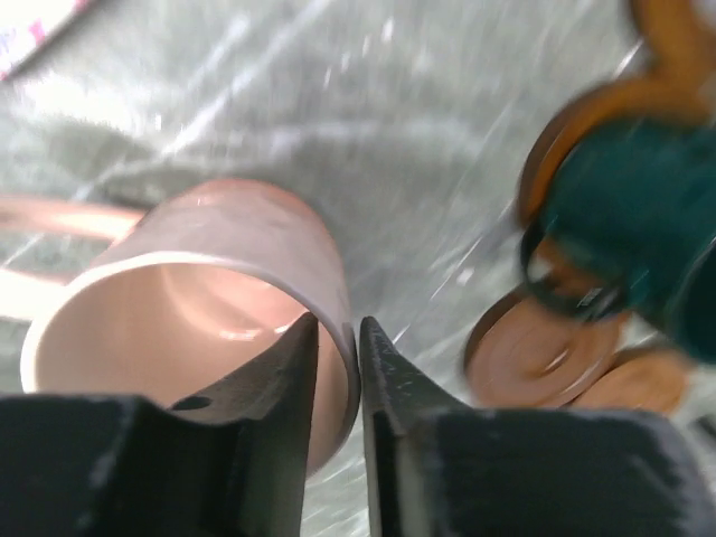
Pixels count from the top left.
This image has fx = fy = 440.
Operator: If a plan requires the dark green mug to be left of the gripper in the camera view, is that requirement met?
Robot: No
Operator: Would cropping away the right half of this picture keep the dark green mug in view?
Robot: No
